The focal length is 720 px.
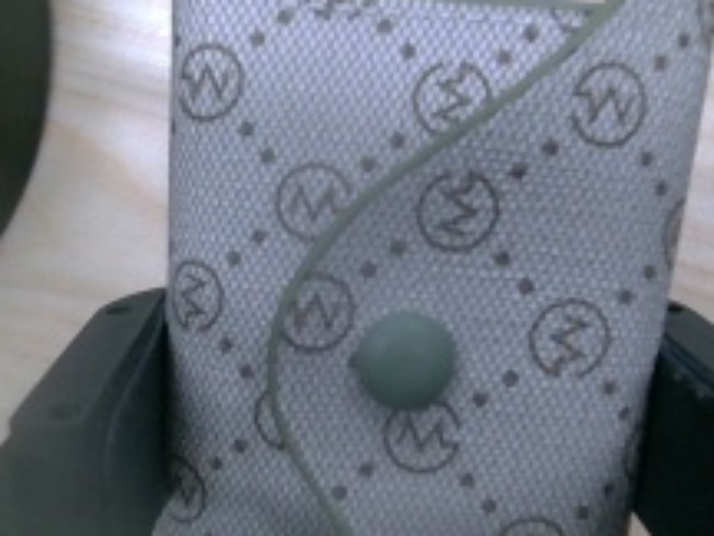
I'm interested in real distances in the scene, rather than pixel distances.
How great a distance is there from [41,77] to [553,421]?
0.123 m

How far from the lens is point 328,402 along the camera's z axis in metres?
0.078

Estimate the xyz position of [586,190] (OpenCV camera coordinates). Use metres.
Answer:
(0.023, -0.008, 0.073)

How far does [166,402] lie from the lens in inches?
3.34

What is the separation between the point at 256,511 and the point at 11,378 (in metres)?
0.101

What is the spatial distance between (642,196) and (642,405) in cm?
2.4

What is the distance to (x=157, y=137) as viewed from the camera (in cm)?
15.0

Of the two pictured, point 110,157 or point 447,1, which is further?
point 110,157

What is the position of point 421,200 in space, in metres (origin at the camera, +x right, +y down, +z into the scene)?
(0.006, -0.007, 0.074)

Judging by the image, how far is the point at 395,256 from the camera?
0.075 m

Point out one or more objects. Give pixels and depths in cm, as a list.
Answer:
- pouch (431, 378): 7.5 cm

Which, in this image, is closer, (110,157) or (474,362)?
(474,362)

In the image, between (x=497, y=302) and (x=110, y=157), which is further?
(x=110, y=157)

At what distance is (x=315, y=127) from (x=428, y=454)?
0.121 feet

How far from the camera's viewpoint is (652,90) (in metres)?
0.073

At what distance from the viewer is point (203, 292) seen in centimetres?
7.8

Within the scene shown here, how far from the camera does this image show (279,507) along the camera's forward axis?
8.0 centimetres

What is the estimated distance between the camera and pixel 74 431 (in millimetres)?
64
